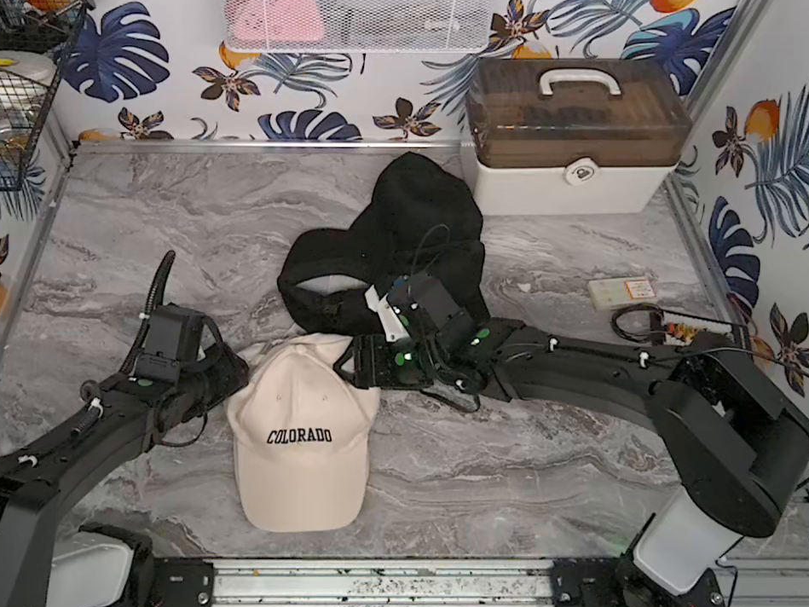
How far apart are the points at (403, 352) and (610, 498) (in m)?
0.351
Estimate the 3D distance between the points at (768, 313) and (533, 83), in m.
0.513
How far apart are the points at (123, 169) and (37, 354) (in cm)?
38.4
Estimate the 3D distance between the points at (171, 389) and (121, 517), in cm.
27.0
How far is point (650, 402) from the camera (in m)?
0.485
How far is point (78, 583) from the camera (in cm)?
56.5
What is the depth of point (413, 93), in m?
1.185
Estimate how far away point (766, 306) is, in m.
1.000
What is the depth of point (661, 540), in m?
0.606
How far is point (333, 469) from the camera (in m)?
0.813
